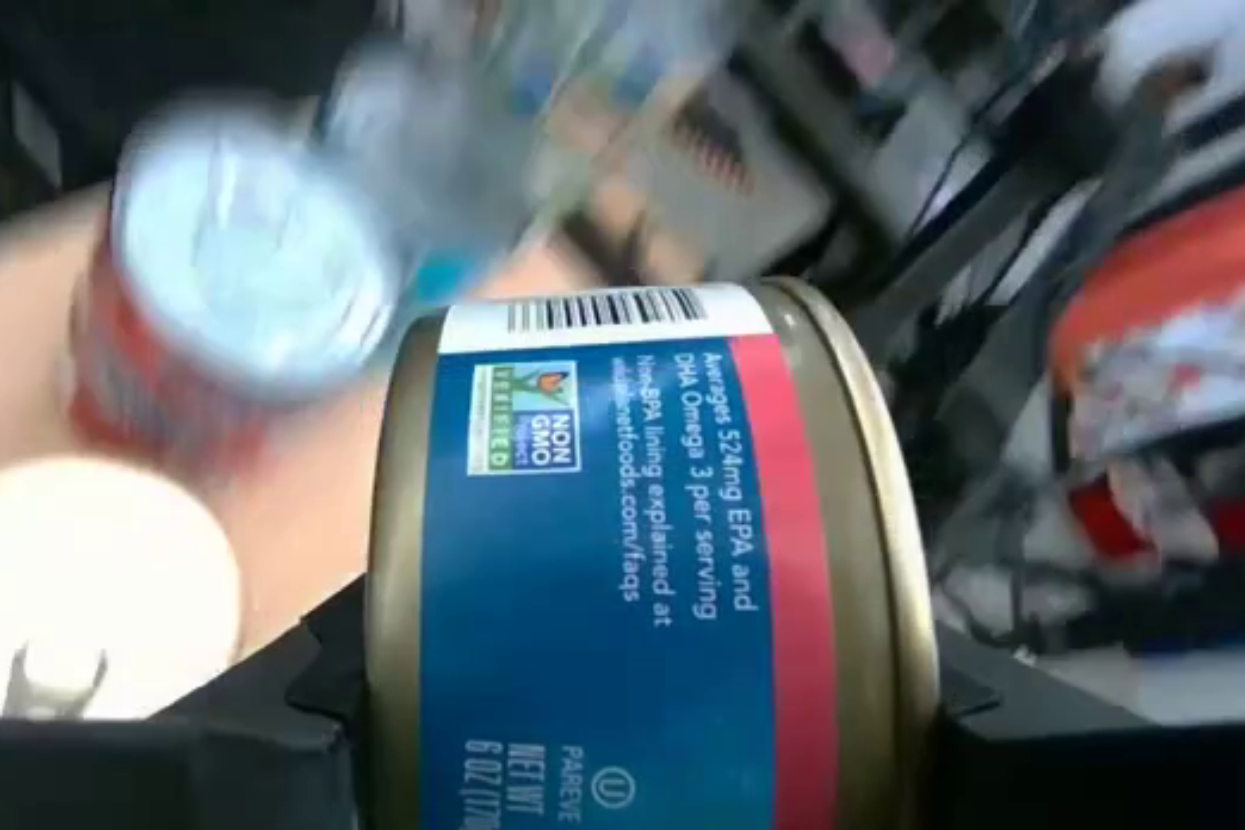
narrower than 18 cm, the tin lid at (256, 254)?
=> Yes
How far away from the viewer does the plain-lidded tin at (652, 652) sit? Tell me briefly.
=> I'd say 6.4 cm.
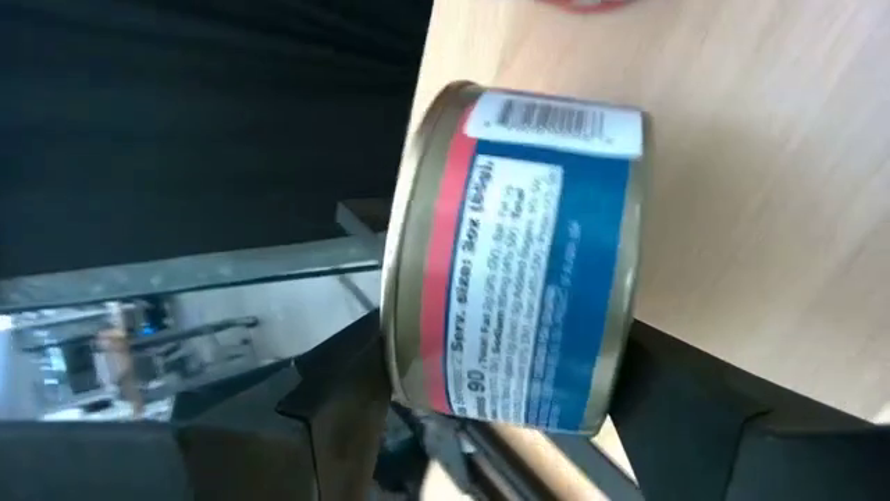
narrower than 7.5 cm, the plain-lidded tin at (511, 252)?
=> Yes
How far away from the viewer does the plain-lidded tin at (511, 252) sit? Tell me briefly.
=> I'd say 7.1 cm.
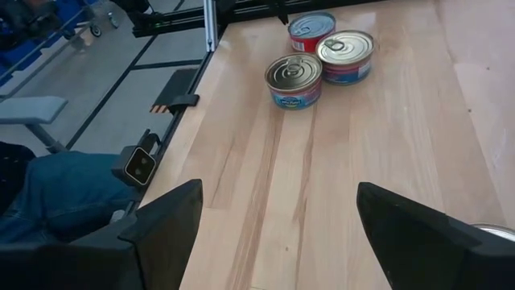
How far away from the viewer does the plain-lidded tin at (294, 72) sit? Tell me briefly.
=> I'd say 38.6 cm.
